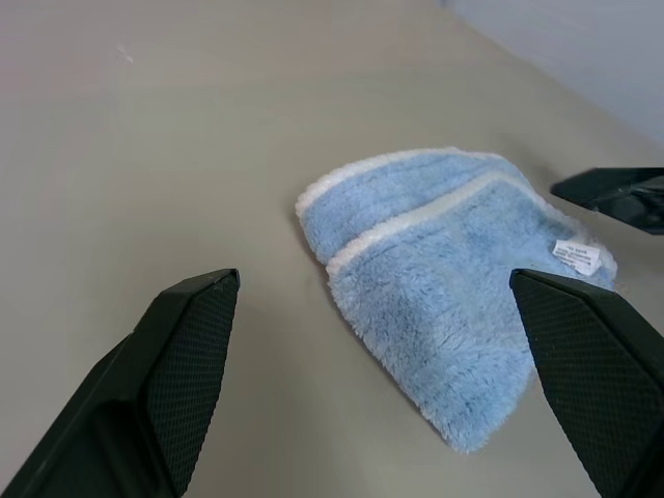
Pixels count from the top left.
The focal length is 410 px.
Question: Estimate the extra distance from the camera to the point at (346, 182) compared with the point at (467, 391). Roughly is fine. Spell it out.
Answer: five centimetres

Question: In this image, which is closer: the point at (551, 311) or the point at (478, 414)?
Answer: the point at (551, 311)

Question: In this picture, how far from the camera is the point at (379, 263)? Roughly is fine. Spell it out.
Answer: eighteen centimetres

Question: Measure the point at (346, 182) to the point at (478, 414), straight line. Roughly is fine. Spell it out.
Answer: twelve centimetres

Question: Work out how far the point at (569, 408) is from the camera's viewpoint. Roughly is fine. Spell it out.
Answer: eight centimetres

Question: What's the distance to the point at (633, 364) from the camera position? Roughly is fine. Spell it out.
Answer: six centimetres

